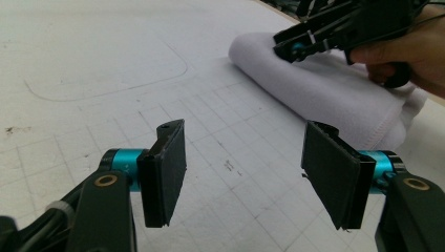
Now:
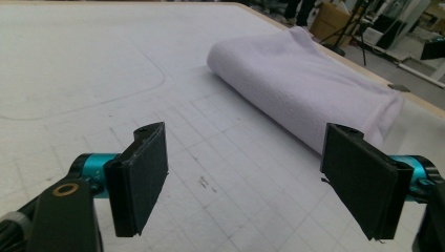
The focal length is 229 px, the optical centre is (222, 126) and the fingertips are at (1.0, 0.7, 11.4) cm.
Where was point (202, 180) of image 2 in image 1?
[227, 163]
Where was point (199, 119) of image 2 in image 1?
[222, 107]
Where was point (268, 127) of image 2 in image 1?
[288, 118]
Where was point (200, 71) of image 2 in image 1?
[222, 62]
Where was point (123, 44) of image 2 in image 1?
[146, 34]
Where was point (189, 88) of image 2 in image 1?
[211, 78]
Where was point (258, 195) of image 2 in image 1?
[282, 180]
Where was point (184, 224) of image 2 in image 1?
[212, 203]
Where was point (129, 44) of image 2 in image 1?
[152, 34]
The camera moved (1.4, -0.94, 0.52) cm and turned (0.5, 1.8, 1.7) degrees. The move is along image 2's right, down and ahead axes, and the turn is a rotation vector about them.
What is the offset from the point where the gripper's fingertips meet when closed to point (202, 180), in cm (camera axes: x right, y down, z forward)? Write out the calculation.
Match in image 1: (227, 163)
Lens distortion: small
Corrected for the turn = (227, 163) rotated by (-0.5, -1.8, -1.7) degrees = (221, 165)
Disparity in x = 221 - 202 = 19 px
Pixels from centre = 221 - 222 = -1 px
Depth = (focal length * move right - pixels from centre * move ahead) / disparity = (229 * 1.4 - (-1) * 0.52) / 19 = (320.6 - (-0.52)) / 19 = 321.12 / 19 = 16.9 cm
Right of the camera = (x - centre x) * depth / focal length = (202 - 222) * 16.9 / 229 = -1.5 cm
Down from the camera = (y - centre y) * depth / focal length = (180 - 126) * 16.9 / 229 = 4.0 cm
Offset = (right, down, depth) - fingertips = (-1.5, 4.0, 16.9) - (1.0, 0.7, 11.4) = (-2.5, 3.3, 5.5) cm
Would closing now pinch that exact spot? no
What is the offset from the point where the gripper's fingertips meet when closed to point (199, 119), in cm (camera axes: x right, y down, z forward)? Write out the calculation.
Match in image 1: (222, 107)
Lens distortion: small
Corrected for the turn = (222, 107) rotated by (-0.5, -1.8, -1.7) degrees = (214, 109)
Disparity in x = 214 - 199 = 15 px
Pixels from centre = 214 - 222 = -8 px
Depth = (focal length * move right - pixels from centre * move ahead) / disparity = (229 * 1.4 - (-8) * 0.52) / 15 = (320.6 - (-4.16)) / 15 = 324.76 / 15 = 21.7 cm
Right of the camera = (x - centre x) * depth / focal length = (199 - 222) * 21.7 / 229 = -2.2 cm
Down from the camera = (y - centre y) * depth / focal length = (119 - 126) * 21.7 / 229 = -0.7 cm
Offset = (right, down, depth) - fingertips = (-2.2, -0.7, 21.7) - (1.0, 0.7, 11.4) = (-3.2, -1.4, 10.3) cm
Would closing now pinch that exact spot? no
